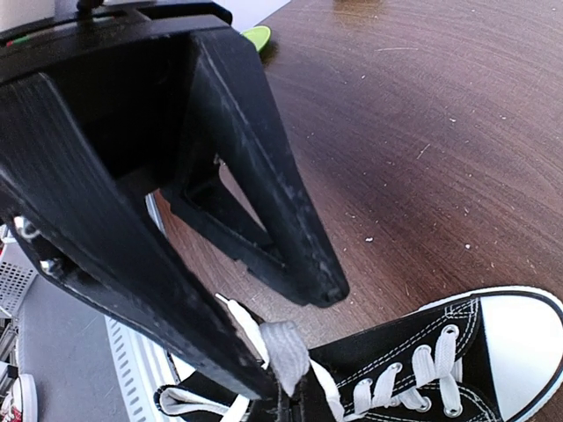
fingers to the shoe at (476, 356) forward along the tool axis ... 1.2 cm
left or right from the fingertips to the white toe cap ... right
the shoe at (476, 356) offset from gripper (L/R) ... right by 9.0 cm
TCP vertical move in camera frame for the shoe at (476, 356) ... down
